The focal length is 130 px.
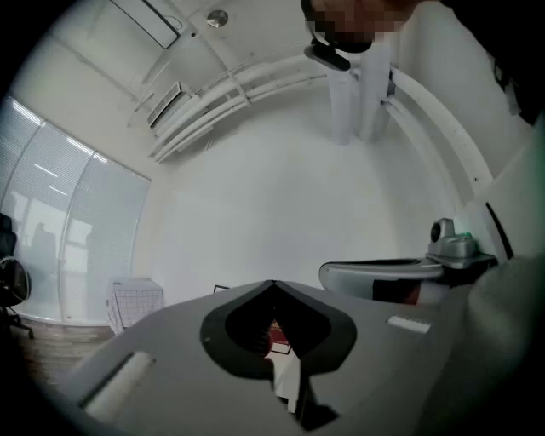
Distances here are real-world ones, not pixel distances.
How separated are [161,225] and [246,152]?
177.1 centimetres

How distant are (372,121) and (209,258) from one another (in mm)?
1696

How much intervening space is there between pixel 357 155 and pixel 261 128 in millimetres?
1109

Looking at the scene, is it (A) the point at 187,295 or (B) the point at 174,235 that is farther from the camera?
(B) the point at 174,235

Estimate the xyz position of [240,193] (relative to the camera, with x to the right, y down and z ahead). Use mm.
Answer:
(-285, -220, 1142)

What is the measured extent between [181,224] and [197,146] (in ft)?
4.796

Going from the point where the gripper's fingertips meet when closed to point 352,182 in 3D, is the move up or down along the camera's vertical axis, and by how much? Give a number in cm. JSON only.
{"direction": "up", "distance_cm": 29.5}

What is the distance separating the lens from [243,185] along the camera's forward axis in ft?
3.794

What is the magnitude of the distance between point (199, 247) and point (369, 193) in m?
1.497

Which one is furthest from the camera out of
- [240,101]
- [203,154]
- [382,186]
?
[203,154]

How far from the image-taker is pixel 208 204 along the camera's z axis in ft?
4.236

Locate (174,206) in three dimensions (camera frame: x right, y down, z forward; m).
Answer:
(-1.433, -0.168, 1.640)

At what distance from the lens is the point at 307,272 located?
2.431 ft

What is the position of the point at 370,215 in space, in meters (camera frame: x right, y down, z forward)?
(0.608, -0.012, 0.685)

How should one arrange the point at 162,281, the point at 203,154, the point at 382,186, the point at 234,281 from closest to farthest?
the point at 382,186 → the point at 234,281 → the point at 162,281 → the point at 203,154

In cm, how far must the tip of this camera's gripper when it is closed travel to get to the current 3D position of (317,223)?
75.2

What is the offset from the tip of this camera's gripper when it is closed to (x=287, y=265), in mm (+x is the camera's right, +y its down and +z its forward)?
(93, 255, 692)

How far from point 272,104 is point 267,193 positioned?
4.743 feet

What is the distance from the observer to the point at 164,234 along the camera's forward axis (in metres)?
1.563

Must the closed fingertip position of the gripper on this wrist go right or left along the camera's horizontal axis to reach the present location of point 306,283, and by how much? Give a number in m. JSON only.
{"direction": "right", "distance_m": 0.202}

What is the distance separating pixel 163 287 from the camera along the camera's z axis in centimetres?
127.7

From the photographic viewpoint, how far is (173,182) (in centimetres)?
194.6

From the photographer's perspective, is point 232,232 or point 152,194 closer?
point 232,232

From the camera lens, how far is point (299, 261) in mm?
779

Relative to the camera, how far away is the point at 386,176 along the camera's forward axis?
69.3cm

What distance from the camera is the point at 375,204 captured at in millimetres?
687

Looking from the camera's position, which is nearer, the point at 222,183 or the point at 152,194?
the point at 222,183
